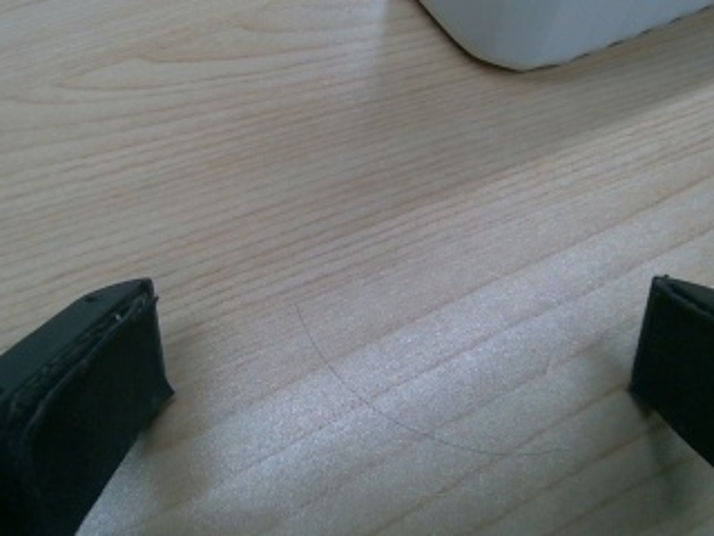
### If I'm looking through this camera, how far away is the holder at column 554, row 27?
4.8 in

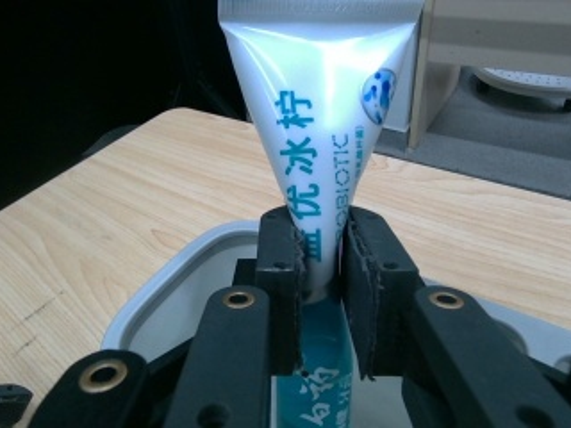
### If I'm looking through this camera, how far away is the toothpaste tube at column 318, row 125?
3.2 in

